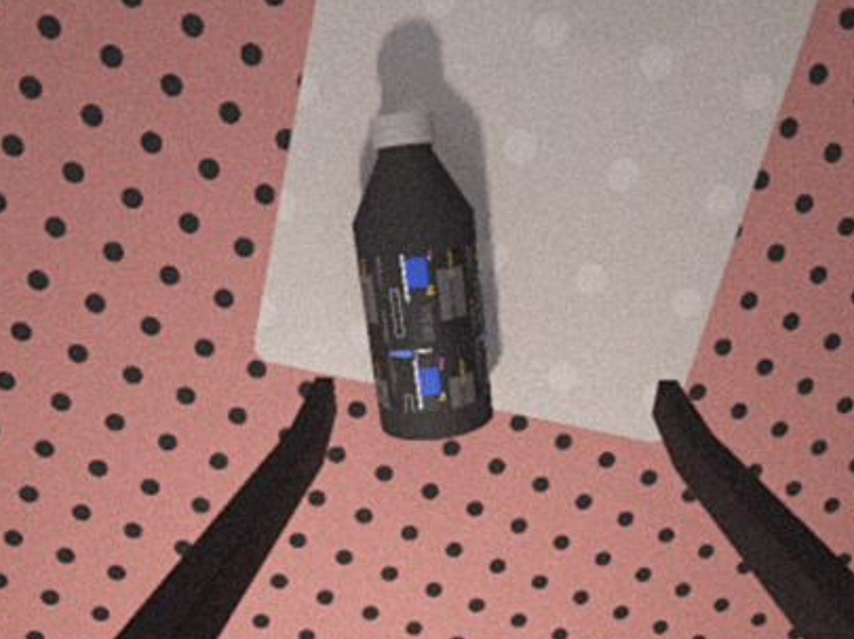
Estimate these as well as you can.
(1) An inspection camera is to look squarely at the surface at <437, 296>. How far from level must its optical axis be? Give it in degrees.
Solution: 78°
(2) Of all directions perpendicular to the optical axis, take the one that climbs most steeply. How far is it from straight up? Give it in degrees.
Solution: 78°
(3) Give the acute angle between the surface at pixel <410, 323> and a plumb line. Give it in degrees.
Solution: 74°
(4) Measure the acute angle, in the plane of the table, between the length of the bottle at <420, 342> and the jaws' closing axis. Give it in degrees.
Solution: 83°
